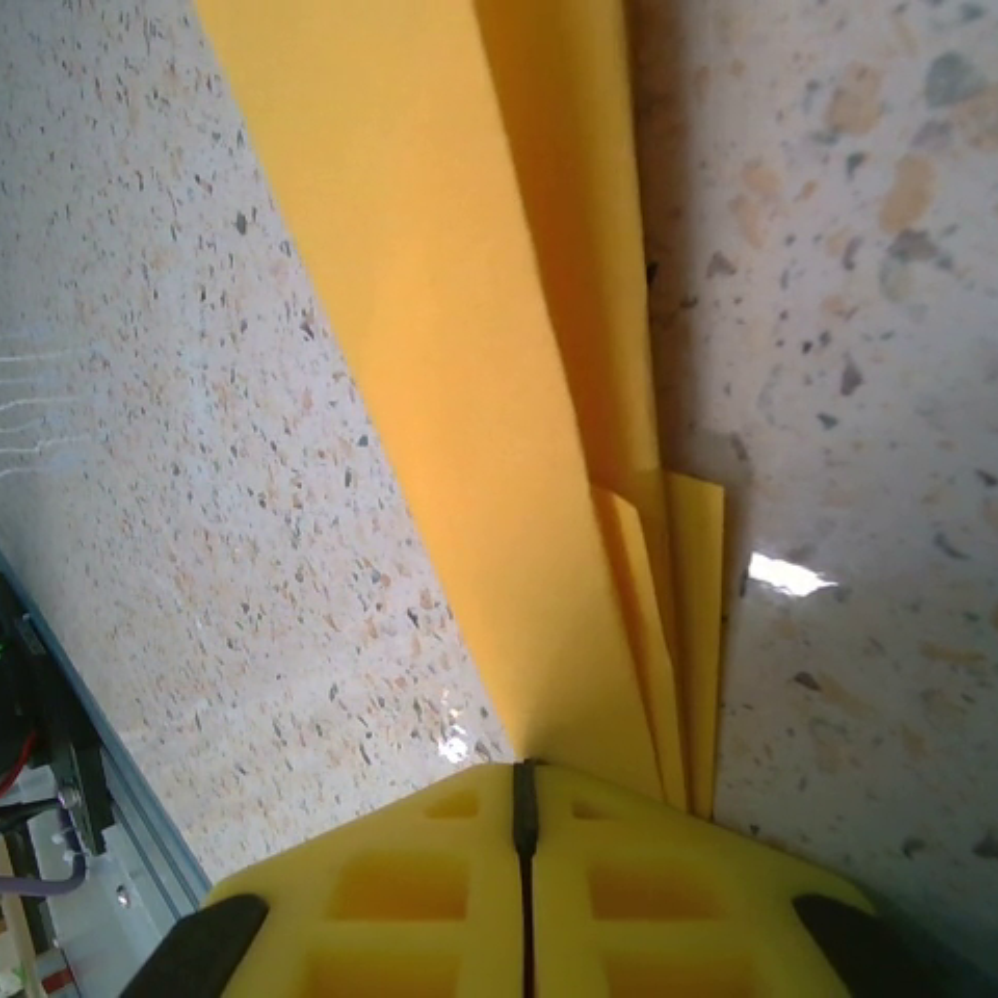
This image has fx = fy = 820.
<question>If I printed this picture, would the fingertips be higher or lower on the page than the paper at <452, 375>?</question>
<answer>lower</answer>
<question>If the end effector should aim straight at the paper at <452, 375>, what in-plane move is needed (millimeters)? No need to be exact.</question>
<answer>left by 8 mm, up by 49 mm</answer>
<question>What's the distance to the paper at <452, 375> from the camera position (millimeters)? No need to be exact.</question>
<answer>78 mm</answer>
